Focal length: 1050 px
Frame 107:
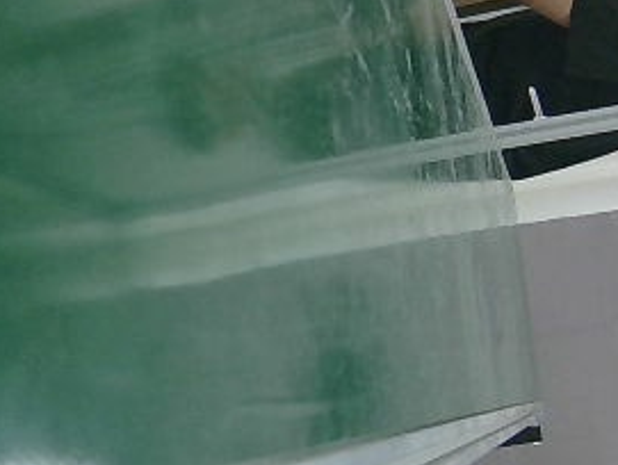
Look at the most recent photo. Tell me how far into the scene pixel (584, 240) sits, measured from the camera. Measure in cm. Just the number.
163.1
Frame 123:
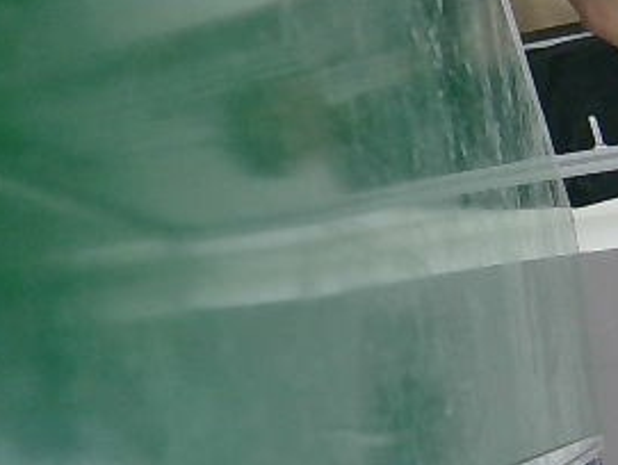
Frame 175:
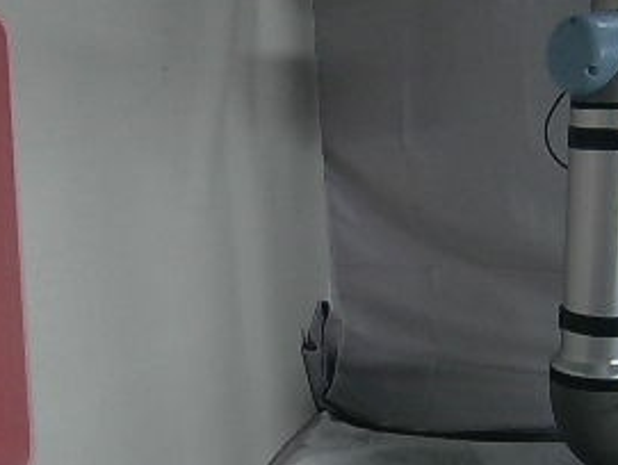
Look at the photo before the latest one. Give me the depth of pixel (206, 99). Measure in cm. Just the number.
12.4
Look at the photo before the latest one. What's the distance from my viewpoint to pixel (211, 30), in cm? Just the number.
12.9
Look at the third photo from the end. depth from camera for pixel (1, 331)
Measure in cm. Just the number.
9.0
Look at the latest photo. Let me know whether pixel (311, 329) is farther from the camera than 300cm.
No
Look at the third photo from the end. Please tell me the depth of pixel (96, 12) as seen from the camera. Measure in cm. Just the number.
12.2
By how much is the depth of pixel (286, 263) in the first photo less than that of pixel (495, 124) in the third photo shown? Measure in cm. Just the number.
137.8
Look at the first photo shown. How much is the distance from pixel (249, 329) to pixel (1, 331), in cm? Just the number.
7.5
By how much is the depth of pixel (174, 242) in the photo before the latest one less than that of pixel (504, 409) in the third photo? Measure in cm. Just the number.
149.3
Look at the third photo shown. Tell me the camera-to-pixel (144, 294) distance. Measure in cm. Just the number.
96.5
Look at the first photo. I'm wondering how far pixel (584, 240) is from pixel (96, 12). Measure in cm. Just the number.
157.3
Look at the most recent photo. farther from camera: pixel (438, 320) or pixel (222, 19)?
pixel (438, 320)
